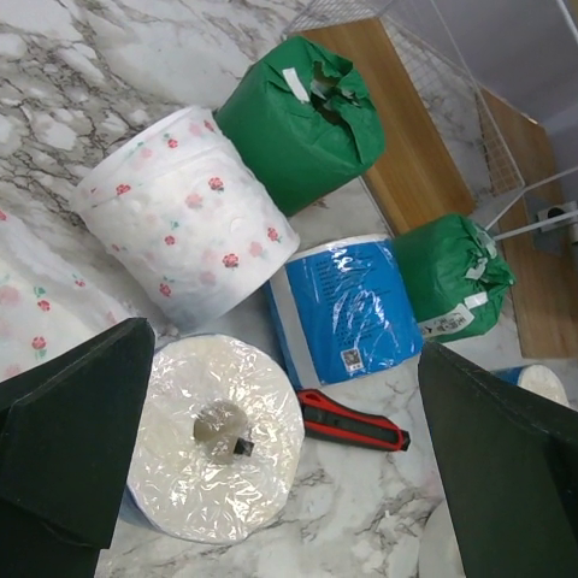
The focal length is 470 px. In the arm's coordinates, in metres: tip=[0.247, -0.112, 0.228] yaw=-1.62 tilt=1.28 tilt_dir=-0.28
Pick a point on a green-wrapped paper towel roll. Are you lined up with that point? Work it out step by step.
Green-wrapped paper towel roll: pixel (301, 121)
Spot straight below the gripper: (93, 406)
Offset right in the image ≈ 0.083 m
Offset up in the image ≈ 0.192 m
Image right, in the arm's axes = (cos(yaw), sin(yaw)) = (cos(-1.62), sin(-1.62)) = (-0.049, -0.999)
Image up, in the arm's axes = (-sin(yaw), cos(yaw)) = (0.999, -0.049)
Move = offset right * image right + offset up * image up = 0.083 * (-0.049, -0.999) + 0.192 * (0.999, -0.049) = (0.188, -0.092) m
New position = tip + move = (0.247, -0.112) + (0.188, -0.092) = (0.435, -0.204) m
Length of the move = sqrt(0.188^2 + (-0.092)^2) = 0.209 m
Lined up (within 0.02 m)? 0.209 >= 0.02, so no
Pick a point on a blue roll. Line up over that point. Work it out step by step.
Blue roll: pixel (341, 310)
Spot straight below the gripper: (93, 406)
Offset right in the image ≈ 0.138 m
Offset up in the image ≈ 0.069 m
Image right, in the arm's axes = (cos(yaw), sin(yaw)) = (cos(-1.62), sin(-1.62)) = (-0.049, -0.999)
Image up, in the arm's axes = (-sin(yaw), cos(yaw)) = (0.999, -0.049)
Move = offset right * image right + offset up * image up = 0.138 * (-0.049, -0.999) + 0.069 * (0.999, -0.049) = (0.062, -0.141) m
New position = tip + move = (0.247, -0.112) + (0.062, -0.141) = (0.309, -0.253) m
Length of the move = sqrt(0.062^2 + (-0.141)^2) = 0.154 m
Lined up already (within 0.02 m)? 0.154 >= 0.02, so no
